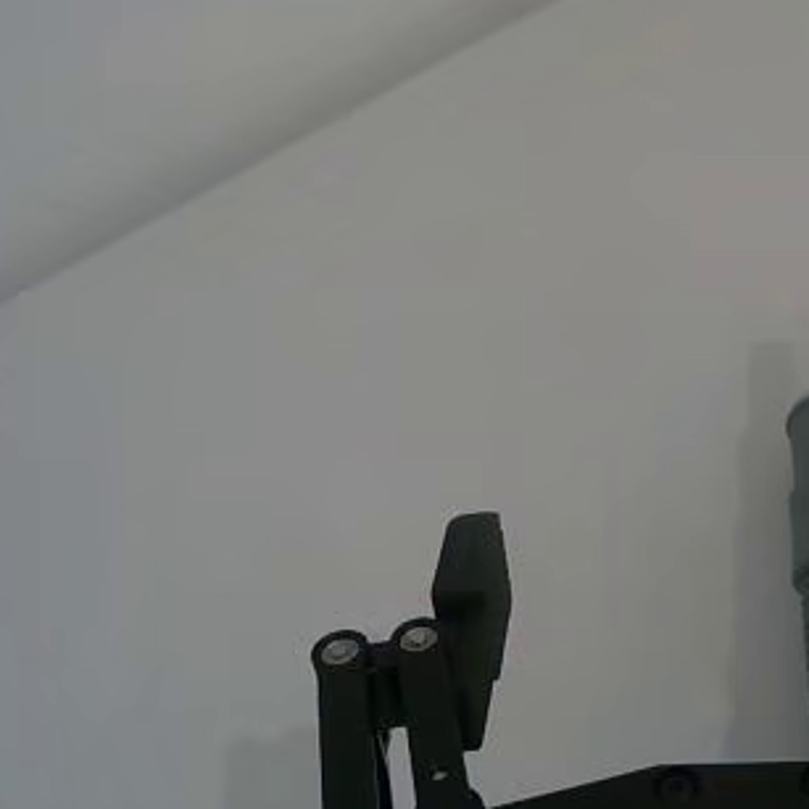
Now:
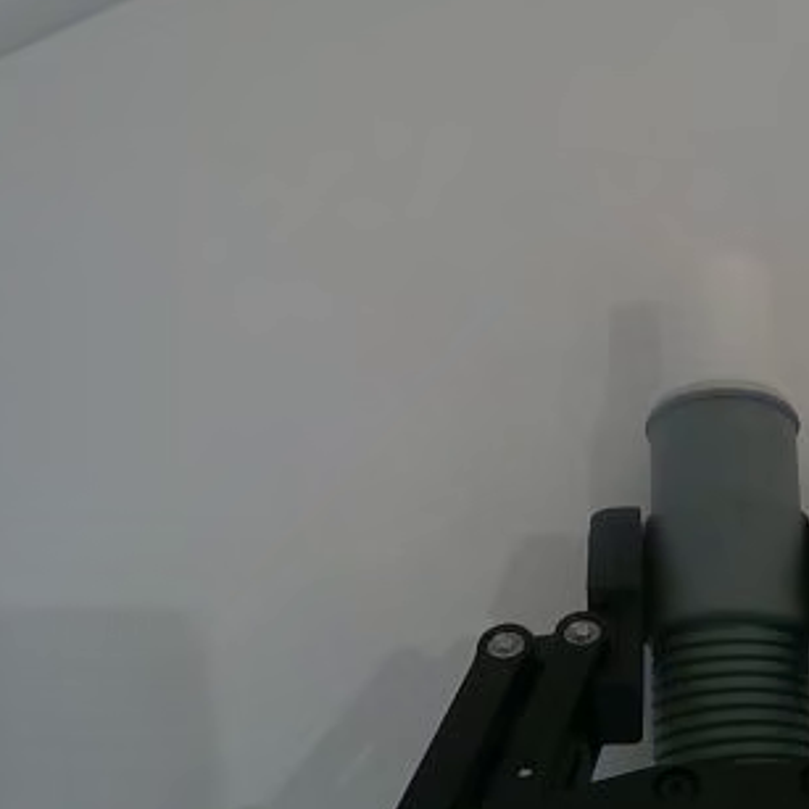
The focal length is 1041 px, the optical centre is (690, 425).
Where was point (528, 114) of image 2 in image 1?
[581, 218]
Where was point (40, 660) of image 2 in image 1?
[223, 667]
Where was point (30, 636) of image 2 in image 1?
[213, 649]
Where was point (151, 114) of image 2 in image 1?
[277, 244]
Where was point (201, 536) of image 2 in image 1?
[343, 563]
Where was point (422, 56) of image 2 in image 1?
[493, 180]
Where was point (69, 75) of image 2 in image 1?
[209, 219]
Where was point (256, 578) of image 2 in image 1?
[390, 591]
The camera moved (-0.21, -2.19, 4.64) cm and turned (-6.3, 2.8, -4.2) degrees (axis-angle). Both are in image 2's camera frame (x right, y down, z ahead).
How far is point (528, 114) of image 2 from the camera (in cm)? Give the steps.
In image 1: (581, 218)
Lens distortion: small
Corrected for the turn = (581, 218) rotated by (6.3, -2.8, 4.2) degrees = (546, 85)
Disparity in y = 85 - 114 = -29 px
Pixels from centre = 85 - 425 = -340 px
Depth = (focal length * move down - pixels from centre * move ahead) / disparity = (1041 * (-2.19) - (-340) * 4.64) / (-29) = (-2279.79 - (-1577.6)) / (-29) = -702.19 / (-29) = 24.2 cm
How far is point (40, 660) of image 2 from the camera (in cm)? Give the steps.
In image 1: (223, 667)
Lens distortion: too large to triangulate
Depth ~ 18.8 cm
